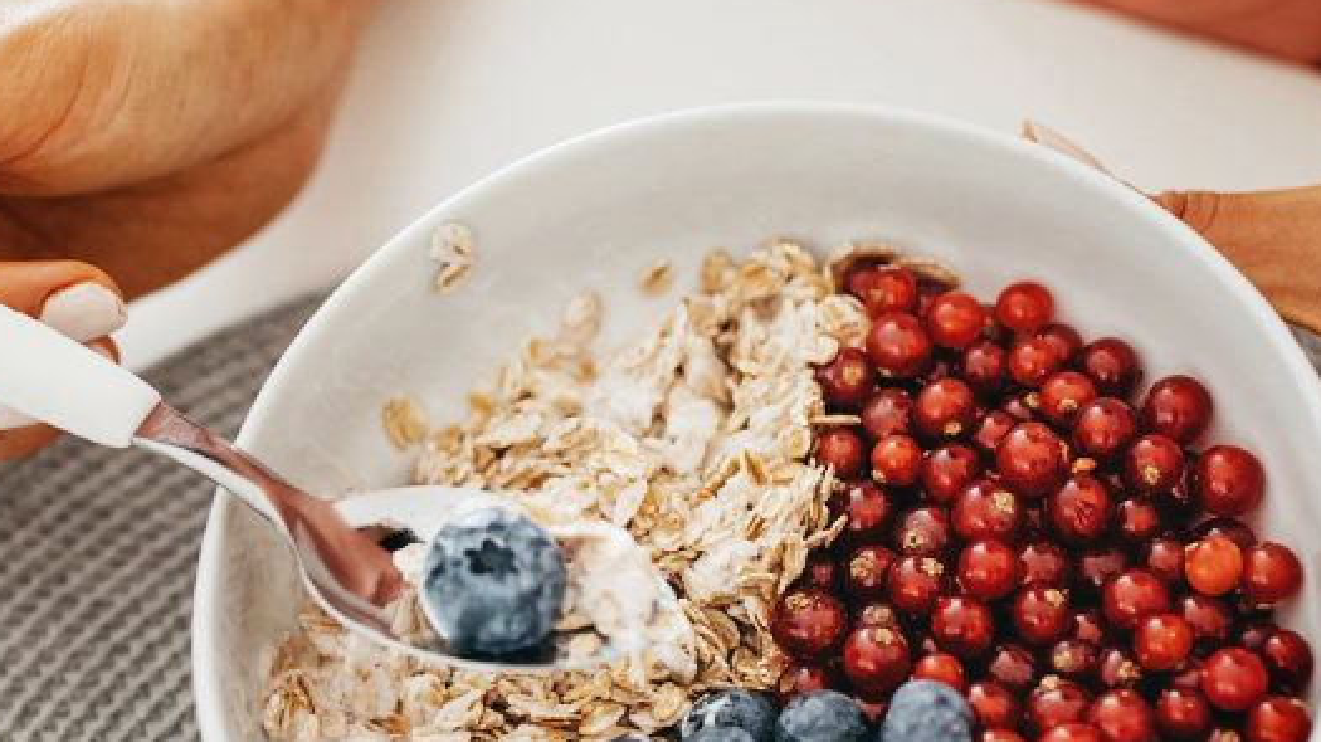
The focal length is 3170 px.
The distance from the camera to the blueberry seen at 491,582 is thirty-five centimetres.
